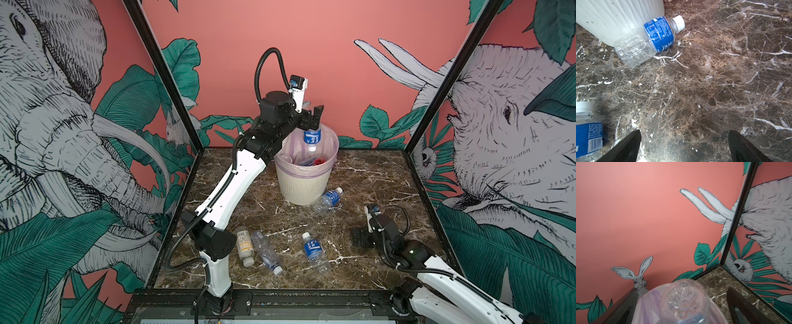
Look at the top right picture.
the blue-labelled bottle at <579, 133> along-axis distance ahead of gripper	1.5 in
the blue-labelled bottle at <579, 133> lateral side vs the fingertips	left
